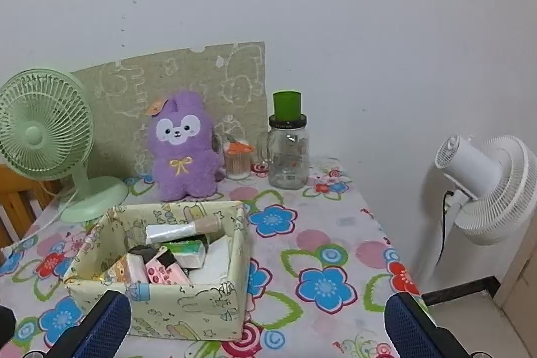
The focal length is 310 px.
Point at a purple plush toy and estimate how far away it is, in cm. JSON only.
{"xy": [180, 131], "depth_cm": 58.0}
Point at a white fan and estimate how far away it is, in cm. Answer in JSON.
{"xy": [496, 178], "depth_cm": 55.5}
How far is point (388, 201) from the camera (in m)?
0.818
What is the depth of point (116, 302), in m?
0.097
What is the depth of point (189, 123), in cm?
58.7
